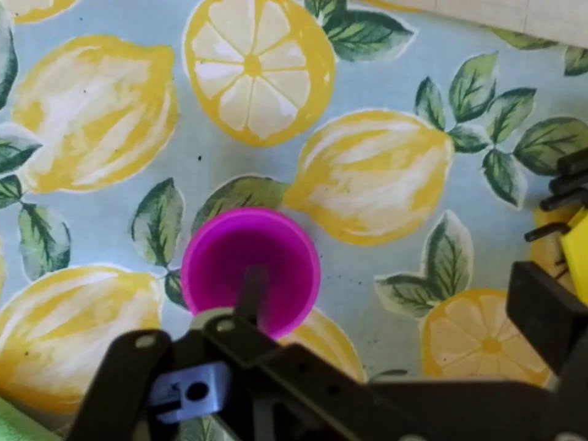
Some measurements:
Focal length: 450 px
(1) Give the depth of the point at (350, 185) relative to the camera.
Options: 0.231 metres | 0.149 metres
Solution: 0.231 metres
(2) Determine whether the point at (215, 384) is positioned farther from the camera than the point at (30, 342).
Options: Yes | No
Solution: No
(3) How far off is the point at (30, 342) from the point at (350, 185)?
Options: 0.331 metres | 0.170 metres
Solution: 0.170 metres
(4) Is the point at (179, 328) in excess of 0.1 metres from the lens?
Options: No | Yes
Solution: Yes
